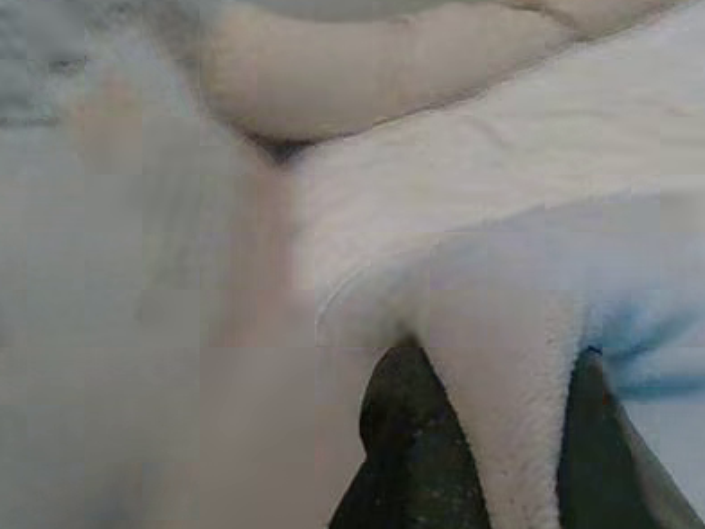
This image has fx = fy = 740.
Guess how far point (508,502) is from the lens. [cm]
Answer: 6.0cm.
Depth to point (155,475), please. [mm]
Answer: 370mm.
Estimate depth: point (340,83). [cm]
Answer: 99.2cm.
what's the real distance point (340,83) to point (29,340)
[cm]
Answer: 71.3cm.
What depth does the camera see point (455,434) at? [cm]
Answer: 6.6cm.
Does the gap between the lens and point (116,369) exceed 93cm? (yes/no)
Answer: No.
